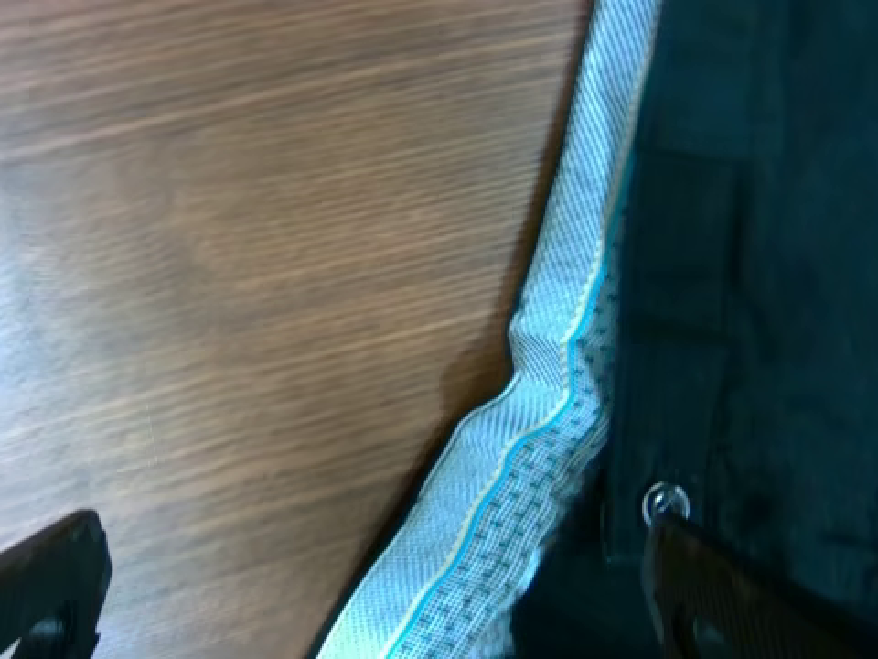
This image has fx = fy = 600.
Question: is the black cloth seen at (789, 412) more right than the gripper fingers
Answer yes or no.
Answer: yes

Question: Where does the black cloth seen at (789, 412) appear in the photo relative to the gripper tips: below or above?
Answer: above

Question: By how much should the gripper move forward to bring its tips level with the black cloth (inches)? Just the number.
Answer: 3.5

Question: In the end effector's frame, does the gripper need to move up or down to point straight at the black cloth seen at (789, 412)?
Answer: down

